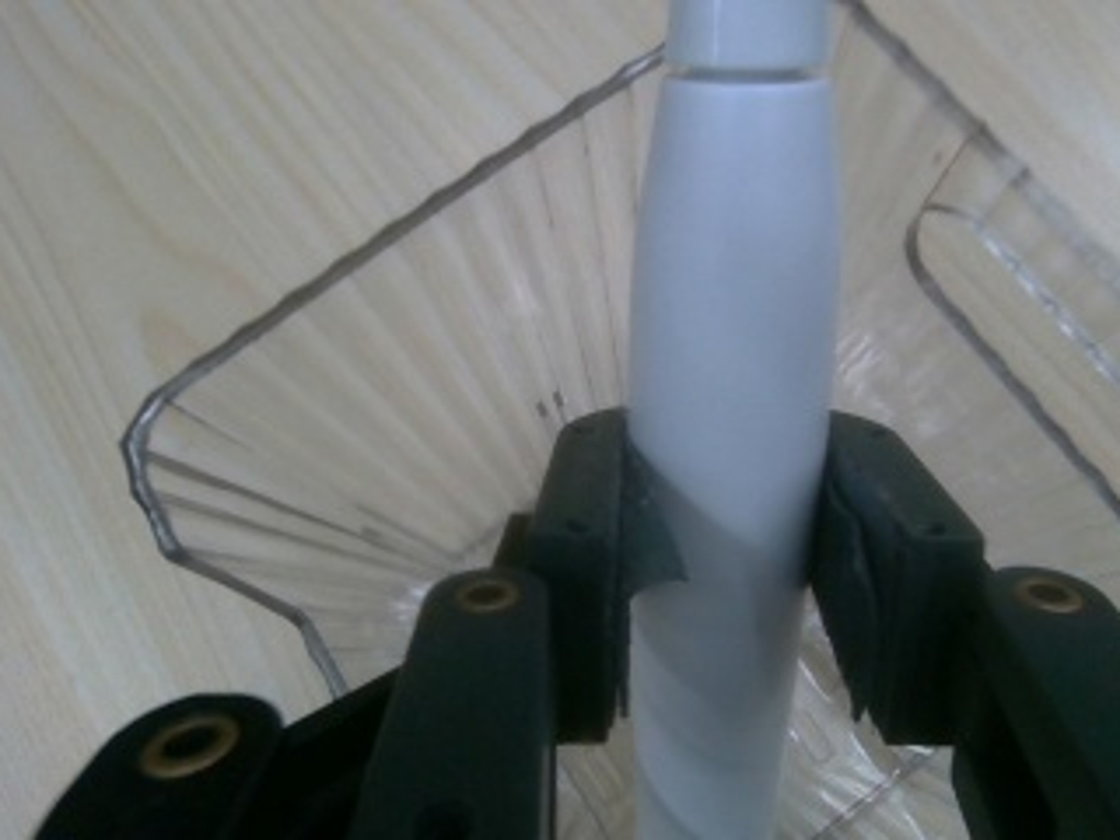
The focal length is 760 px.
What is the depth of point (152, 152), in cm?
20.7
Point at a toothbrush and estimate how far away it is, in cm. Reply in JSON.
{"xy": [740, 232], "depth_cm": 7.8}
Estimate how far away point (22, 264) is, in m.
0.196
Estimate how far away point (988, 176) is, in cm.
21.2
